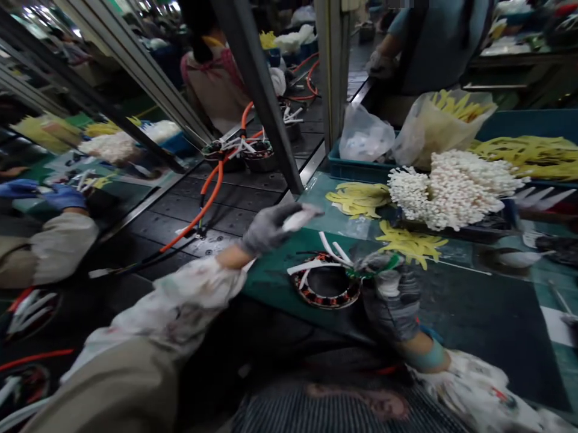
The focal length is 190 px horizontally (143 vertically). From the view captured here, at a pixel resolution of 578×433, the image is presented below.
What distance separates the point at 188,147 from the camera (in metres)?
0.758

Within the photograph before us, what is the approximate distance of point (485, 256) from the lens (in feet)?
1.136

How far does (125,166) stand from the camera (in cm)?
70.2

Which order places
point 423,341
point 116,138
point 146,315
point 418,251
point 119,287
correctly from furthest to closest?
point 116,138, point 119,287, point 418,251, point 146,315, point 423,341

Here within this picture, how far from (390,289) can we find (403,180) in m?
0.252

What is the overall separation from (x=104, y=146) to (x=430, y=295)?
1053 millimetres

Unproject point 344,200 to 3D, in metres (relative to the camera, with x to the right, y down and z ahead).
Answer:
(0.144, -0.056, 0.480)

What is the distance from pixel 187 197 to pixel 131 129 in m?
0.265

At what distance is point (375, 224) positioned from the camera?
1.423 ft

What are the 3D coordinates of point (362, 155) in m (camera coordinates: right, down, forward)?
(0.191, -0.207, 0.478)

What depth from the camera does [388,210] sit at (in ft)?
1.464

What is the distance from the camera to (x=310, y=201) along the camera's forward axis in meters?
0.513

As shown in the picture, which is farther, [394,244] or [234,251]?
[394,244]

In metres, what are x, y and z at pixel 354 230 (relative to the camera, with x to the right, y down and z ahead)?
(0.152, 0.042, 0.430)

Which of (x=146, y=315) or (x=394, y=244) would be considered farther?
(x=394, y=244)

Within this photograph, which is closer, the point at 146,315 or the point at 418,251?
the point at 146,315

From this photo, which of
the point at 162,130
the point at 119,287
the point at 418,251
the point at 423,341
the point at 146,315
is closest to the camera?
the point at 423,341

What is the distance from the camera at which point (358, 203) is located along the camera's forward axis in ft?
1.520

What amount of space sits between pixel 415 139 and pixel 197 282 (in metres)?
0.514

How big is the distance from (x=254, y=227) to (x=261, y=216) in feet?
0.084

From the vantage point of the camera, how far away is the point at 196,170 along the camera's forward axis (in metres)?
0.726

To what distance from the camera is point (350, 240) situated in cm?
41.7

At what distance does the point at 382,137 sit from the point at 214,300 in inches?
23.35
